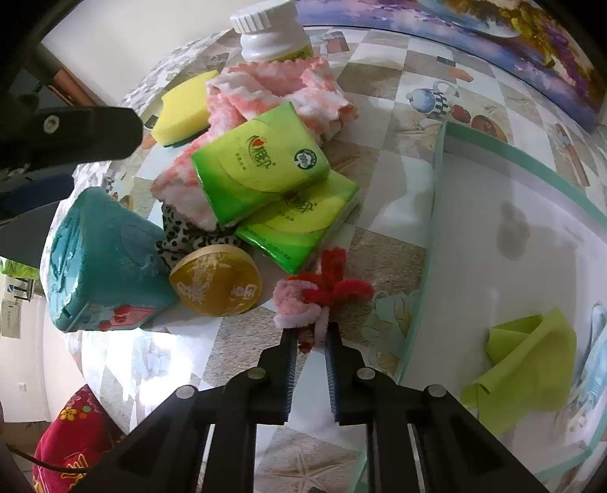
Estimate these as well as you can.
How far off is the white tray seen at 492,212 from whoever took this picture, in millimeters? 119 millimeters
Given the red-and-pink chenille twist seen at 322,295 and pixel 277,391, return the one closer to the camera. Pixel 277,391
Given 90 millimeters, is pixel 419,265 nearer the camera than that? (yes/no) No
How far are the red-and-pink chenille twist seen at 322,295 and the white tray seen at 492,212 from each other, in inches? 5.1 inches
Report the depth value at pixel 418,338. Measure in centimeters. 11.6 centimeters
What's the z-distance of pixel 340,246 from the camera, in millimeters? 140 millimeters
